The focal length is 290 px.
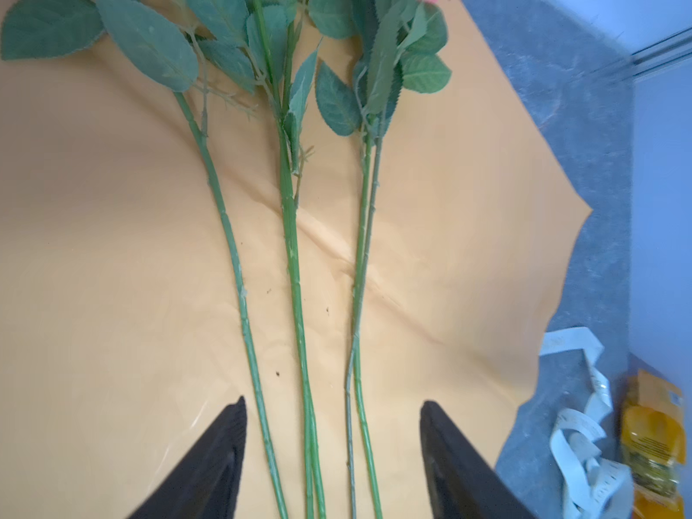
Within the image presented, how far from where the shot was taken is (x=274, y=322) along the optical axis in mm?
209

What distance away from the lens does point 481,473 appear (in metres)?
0.069

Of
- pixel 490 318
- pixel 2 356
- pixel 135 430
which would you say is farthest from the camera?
pixel 490 318

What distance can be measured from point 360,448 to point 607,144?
0.530 meters

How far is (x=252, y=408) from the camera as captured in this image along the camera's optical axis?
0.665 ft

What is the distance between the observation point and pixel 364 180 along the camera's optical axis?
24.4 centimetres

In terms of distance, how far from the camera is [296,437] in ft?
0.721

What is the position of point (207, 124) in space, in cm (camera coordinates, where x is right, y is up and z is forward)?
(-9.0, 8.2, 18.2)

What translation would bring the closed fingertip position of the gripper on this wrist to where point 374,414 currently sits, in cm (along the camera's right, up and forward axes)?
(3.1, -7.5, 16.1)

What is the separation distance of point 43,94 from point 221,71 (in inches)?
3.81

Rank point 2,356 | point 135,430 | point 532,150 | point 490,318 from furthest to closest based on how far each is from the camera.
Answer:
point 532,150 > point 490,318 > point 135,430 > point 2,356

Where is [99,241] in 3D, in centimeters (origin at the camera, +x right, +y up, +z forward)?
(-14.2, 0.9, 15.7)

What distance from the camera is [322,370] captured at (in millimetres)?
230

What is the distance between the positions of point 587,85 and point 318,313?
1.606ft

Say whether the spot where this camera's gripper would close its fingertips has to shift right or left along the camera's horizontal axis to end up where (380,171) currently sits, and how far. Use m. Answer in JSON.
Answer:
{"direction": "right", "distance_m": 0.036}

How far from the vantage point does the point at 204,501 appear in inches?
2.46

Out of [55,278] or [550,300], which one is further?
[550,300]

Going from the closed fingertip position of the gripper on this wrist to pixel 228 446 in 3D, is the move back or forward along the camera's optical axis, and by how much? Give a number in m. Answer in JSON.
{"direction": "back", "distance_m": 0.019}

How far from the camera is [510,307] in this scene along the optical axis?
34.7 centimetres

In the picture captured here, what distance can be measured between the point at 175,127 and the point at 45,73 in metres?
0.065

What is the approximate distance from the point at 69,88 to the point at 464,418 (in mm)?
399

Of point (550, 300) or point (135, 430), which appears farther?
point (550, 300)

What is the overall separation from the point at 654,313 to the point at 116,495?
2.515 ft

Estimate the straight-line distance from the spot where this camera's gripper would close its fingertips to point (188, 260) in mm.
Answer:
136

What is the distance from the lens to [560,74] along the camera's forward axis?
0.394 metres

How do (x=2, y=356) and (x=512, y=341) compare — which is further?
(x=512, y=341)

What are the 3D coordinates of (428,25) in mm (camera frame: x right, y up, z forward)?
(66, 178, 241)
